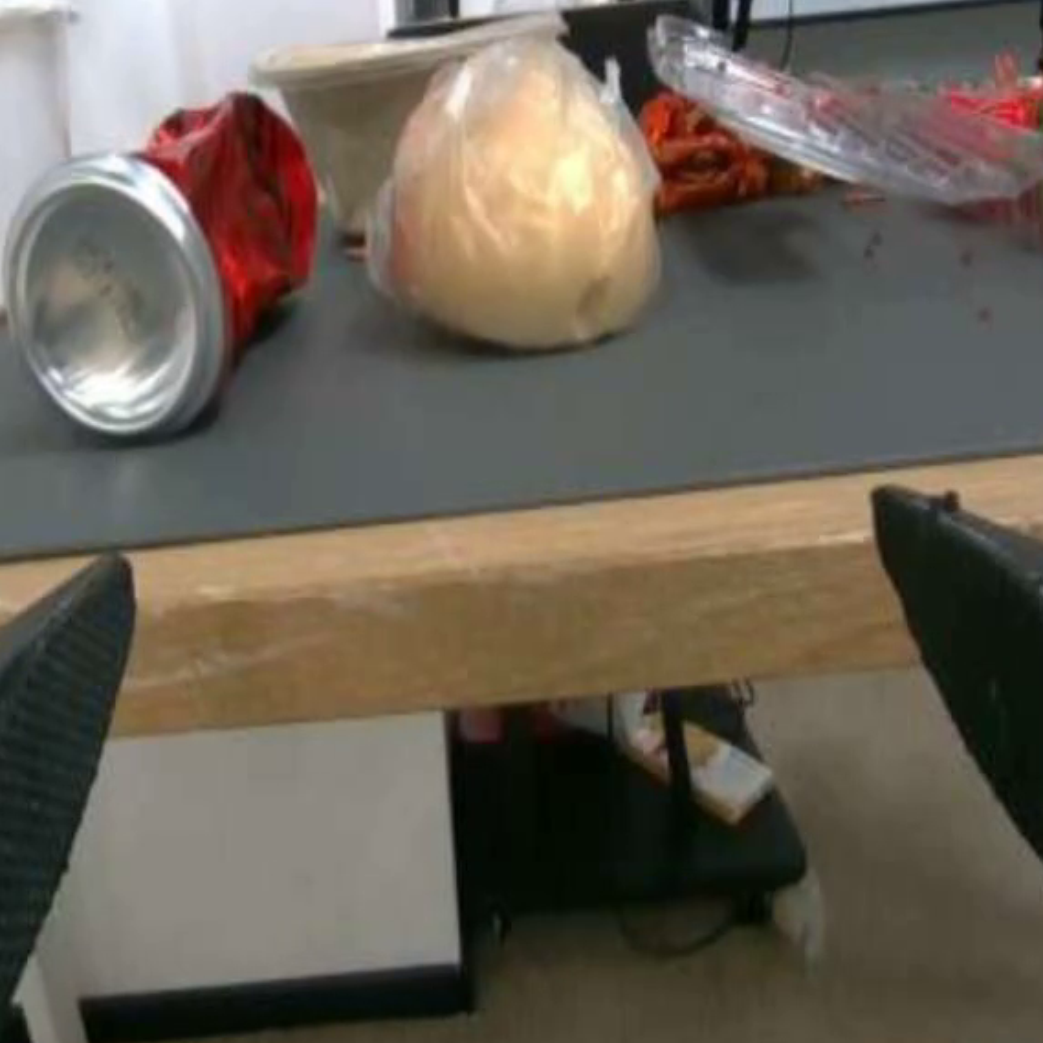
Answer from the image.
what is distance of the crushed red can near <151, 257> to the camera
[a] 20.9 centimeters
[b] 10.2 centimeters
[a]
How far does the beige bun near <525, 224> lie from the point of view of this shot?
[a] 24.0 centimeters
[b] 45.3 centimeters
[a]
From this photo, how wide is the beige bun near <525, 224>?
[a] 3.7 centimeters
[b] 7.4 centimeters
[b]
